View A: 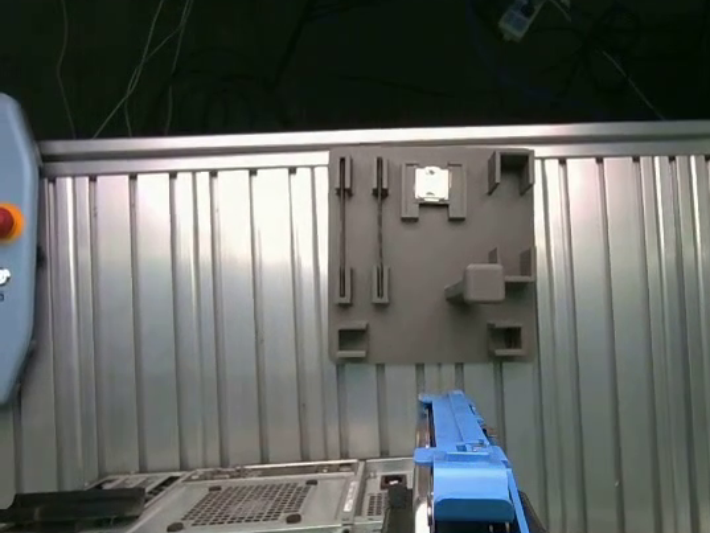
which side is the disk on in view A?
right

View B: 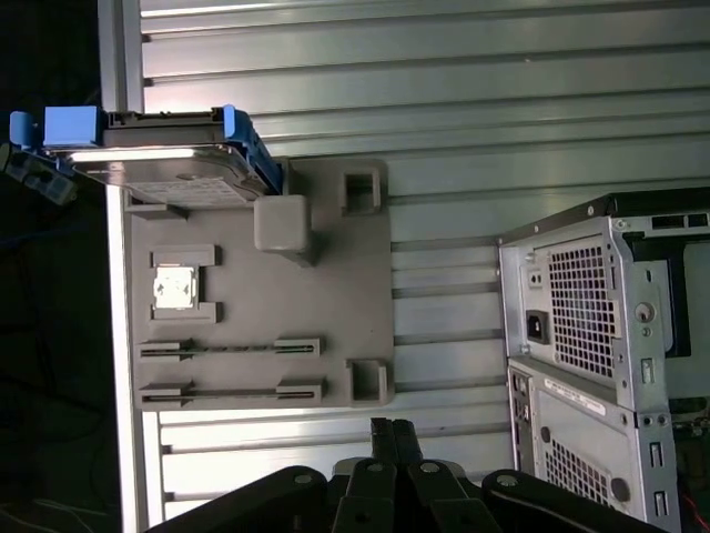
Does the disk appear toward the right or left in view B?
left

